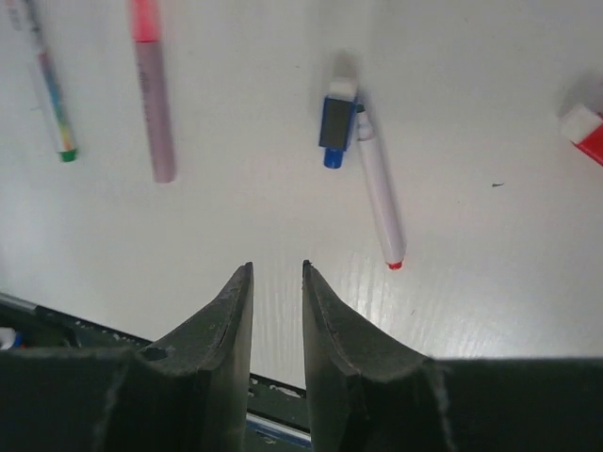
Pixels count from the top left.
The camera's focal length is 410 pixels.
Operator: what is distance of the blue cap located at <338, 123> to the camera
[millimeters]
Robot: 178 mm
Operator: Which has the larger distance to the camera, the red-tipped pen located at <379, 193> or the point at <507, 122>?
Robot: the red-tipped pen located at <379, 193>
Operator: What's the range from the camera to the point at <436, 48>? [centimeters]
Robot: 16.2 cm
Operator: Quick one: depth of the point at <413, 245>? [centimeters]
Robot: 21.2 cm
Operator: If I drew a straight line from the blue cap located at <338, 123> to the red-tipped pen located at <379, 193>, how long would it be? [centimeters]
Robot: 4.1 cm
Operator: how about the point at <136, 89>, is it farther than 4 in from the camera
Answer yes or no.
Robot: yes
